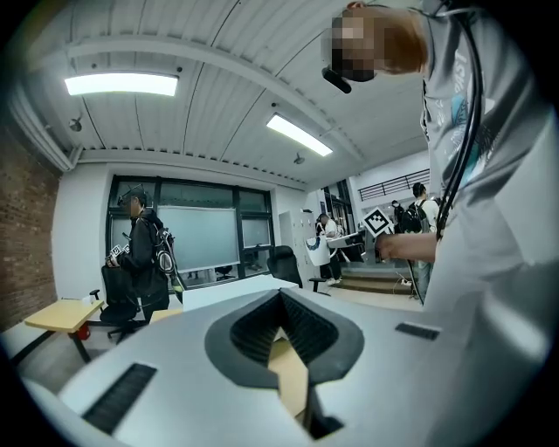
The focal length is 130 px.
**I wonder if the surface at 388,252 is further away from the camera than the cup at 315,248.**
No.

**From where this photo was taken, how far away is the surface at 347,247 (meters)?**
That's 0.373 m.

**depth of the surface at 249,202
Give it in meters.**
3.357 m, roughly.

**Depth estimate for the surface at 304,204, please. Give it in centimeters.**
Its depth is about 411.8 cm.

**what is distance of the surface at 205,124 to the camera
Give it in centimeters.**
Looks like 147.6 cm.

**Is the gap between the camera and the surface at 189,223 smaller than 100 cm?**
No.

